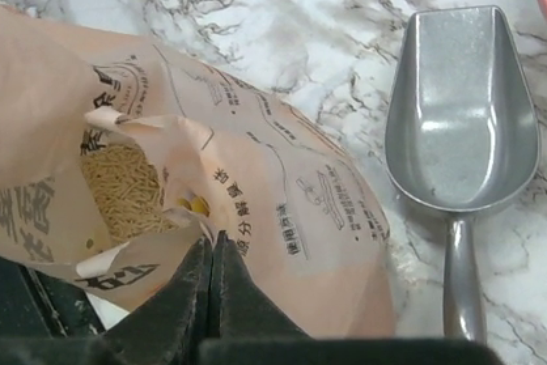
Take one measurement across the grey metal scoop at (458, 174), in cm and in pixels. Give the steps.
Physical size ≈ 7.6 cm
Endpoints: (390, 174), (533, 174)
Apparent size = 533 - 390 = 143 px
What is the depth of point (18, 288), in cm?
39.0
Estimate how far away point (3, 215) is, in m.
0.149
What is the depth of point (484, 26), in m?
0.314
